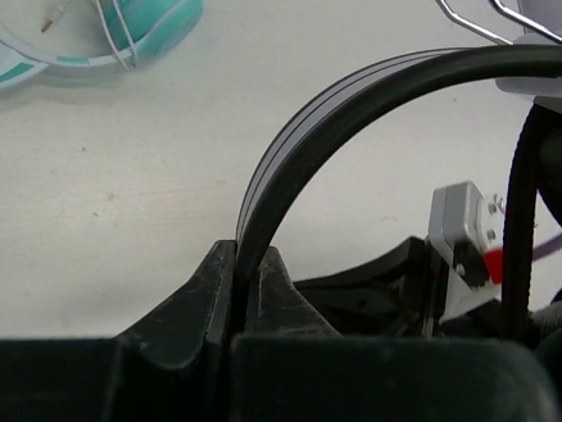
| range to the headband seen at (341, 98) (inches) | 4.9 |
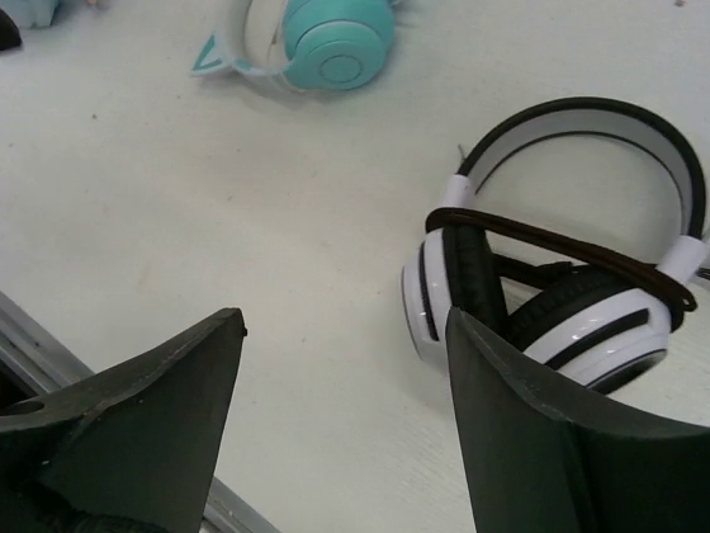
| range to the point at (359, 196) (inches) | 15.9 |
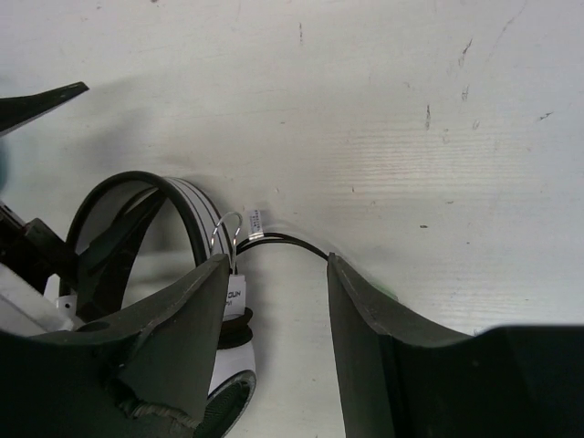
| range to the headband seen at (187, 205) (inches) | 9.0 |
